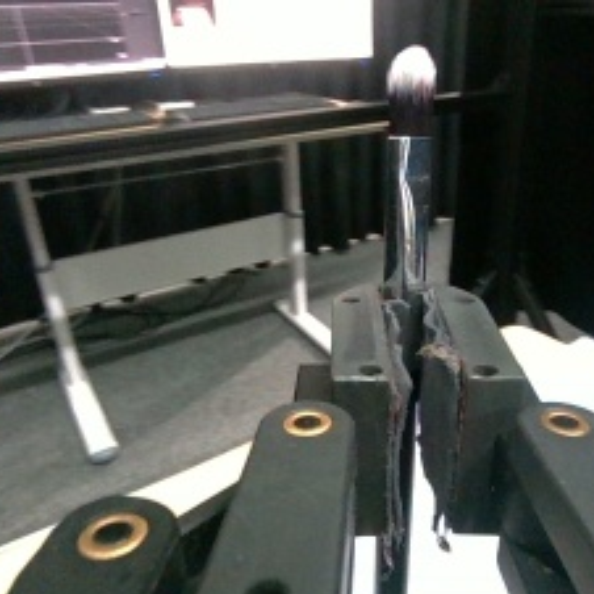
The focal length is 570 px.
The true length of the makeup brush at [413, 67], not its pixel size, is 1.7 inches.
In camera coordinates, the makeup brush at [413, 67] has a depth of 3.8 inches.
